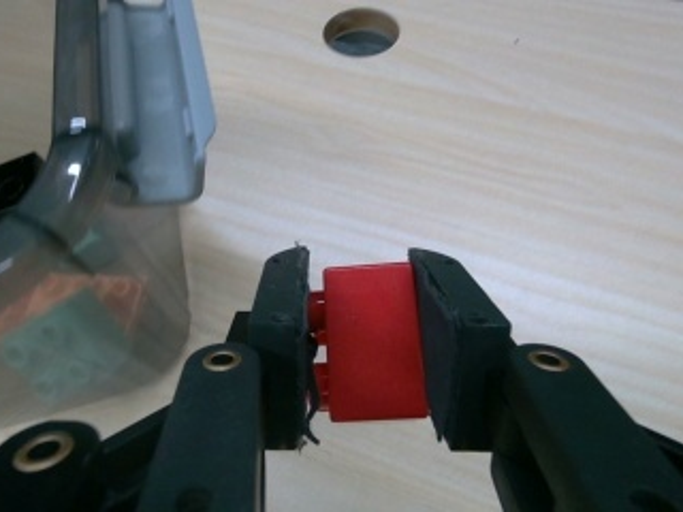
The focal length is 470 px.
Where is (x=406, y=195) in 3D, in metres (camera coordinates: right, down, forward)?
(0.033, -0.031, 0.239)

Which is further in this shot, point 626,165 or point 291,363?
point 626,165

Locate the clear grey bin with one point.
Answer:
(124, 105)

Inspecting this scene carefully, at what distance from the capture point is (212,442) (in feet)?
0.18

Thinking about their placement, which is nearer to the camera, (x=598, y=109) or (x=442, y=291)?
(x=442, y=291)

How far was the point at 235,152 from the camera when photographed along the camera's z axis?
0.26 m

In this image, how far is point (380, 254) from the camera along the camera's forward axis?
0.733 ft

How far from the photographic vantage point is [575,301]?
0.21 meters

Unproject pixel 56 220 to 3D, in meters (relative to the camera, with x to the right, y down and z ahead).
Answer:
(-0.054, -0.007, 0.086)

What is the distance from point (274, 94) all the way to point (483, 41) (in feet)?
0.44

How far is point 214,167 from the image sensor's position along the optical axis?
25.3 centimetres

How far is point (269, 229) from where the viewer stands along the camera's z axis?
0.23 meters

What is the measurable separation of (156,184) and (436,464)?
0.14m

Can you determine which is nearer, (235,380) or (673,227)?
(235,380)

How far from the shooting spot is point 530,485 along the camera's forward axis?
65 millimetres

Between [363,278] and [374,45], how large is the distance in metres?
0.25

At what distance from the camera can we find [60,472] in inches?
2.05

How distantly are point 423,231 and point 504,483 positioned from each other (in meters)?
0.17

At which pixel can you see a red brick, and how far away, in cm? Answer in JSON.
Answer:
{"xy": [372, 338], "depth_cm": 9.4}
